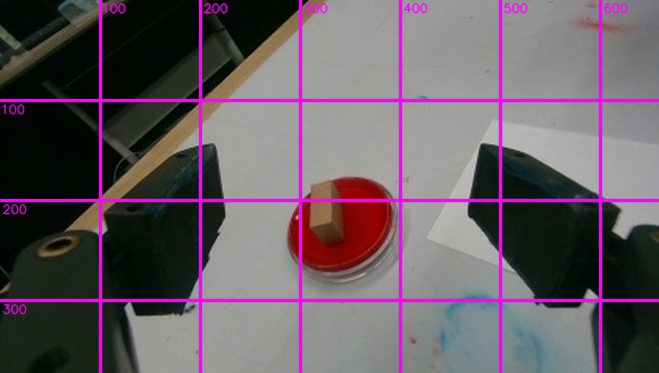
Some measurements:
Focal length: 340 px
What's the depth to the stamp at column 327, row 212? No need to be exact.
211 mm.
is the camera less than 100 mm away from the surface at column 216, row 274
No.
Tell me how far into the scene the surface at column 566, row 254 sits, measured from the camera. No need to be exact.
71 mm.
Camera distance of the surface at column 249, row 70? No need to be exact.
501 mm.
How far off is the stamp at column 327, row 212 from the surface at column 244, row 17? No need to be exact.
1786 mm.
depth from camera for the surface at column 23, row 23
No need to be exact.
1016 mm.
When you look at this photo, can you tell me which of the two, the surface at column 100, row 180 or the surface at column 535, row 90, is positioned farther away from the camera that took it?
The surface at column 100, row 180.
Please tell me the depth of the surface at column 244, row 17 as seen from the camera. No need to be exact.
1707 mm.
